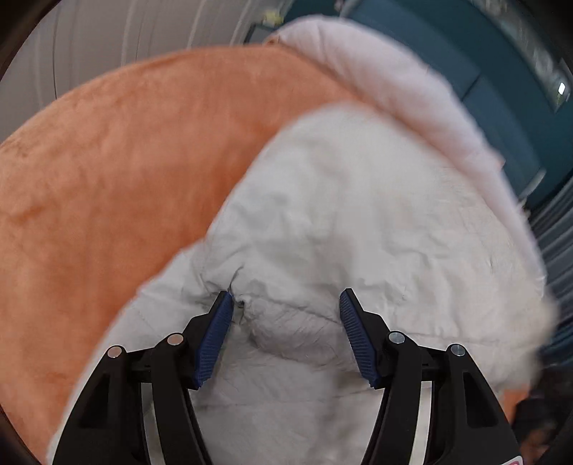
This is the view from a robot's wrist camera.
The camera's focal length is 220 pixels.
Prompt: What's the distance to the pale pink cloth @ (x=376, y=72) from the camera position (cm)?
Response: I'd say 46.8 centimeters.

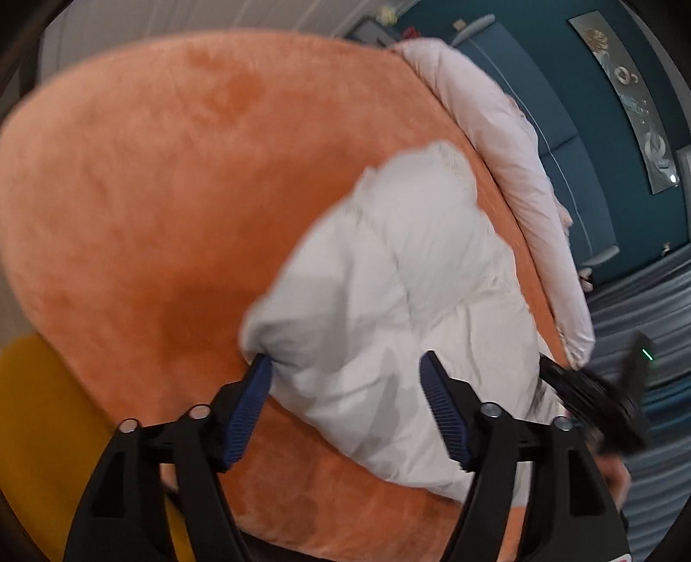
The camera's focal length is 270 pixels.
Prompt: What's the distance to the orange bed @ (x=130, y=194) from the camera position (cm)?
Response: I'd say 12.6 centimeters.

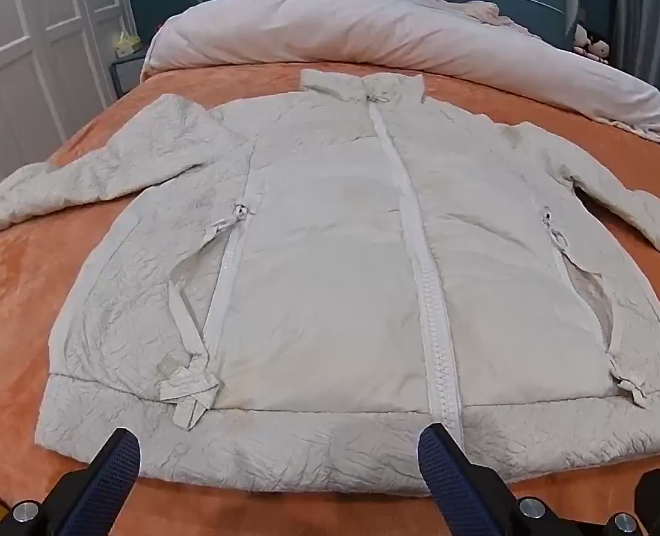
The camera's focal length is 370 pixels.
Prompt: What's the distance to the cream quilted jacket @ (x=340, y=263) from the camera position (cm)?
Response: I'd say 27.5 centimeters.

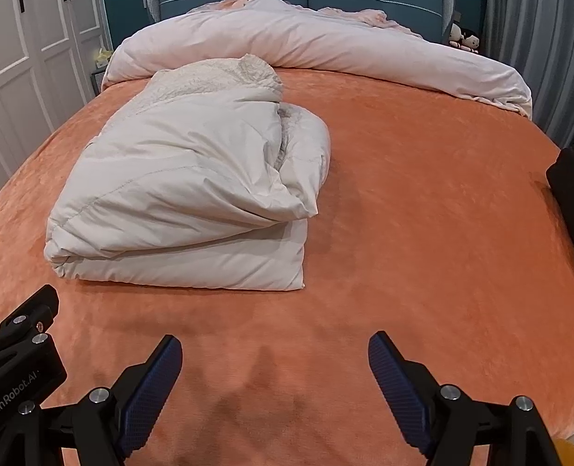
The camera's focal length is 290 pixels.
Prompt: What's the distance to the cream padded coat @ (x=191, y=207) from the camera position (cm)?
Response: I'd say 22.2 centimeters.

